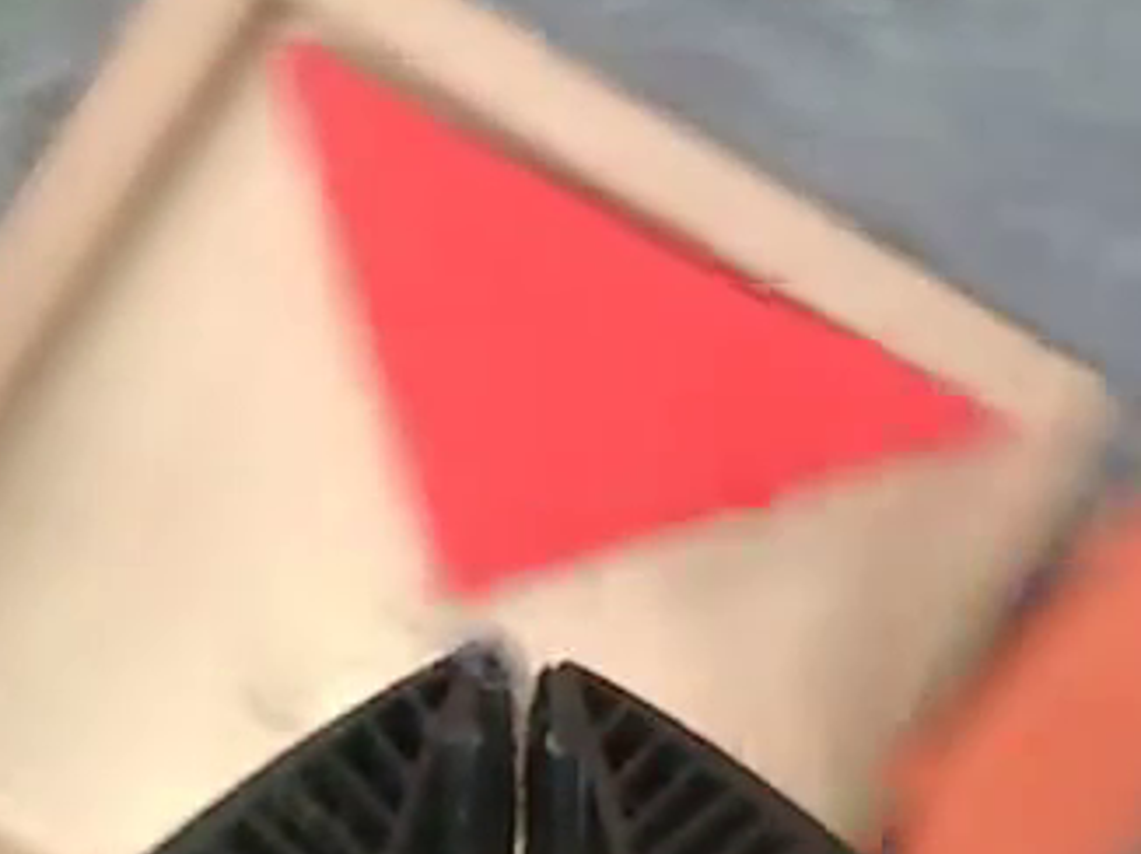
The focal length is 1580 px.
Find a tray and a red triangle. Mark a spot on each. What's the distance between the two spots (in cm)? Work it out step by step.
Tray: pixel (12, 313), depth ≈ 18.4 cm
Red triangle: pixel (565, 365), depth ≈ 18.6 cm
Difference across the image ≈ 6.4 cm
Depth difference = 18.6 - 18.4 = 0.2 cm
Distance = √(difference across the image² + depth difference²) = √(6.4² + 0.2²) = 6.4 cm
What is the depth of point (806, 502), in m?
0.19
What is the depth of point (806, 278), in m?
0.19
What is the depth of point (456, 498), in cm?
18.6
